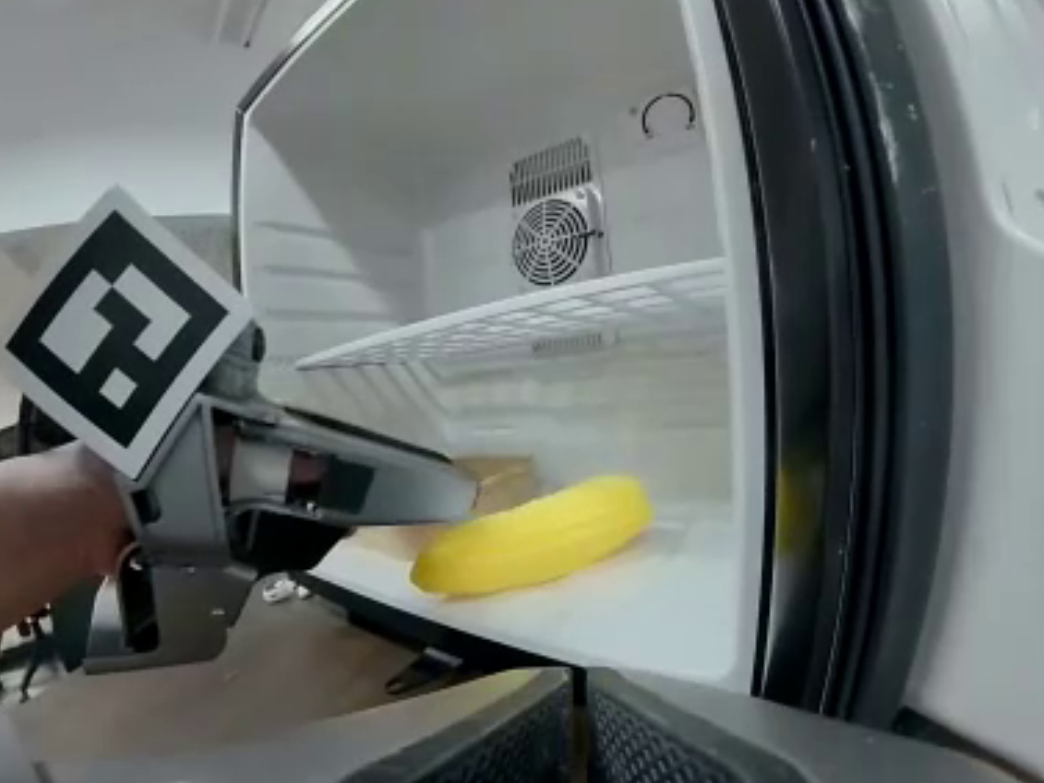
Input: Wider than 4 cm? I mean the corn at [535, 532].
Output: yes
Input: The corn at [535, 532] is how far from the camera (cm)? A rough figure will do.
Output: 25 cm
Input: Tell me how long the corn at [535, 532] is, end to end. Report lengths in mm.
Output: 159 mm
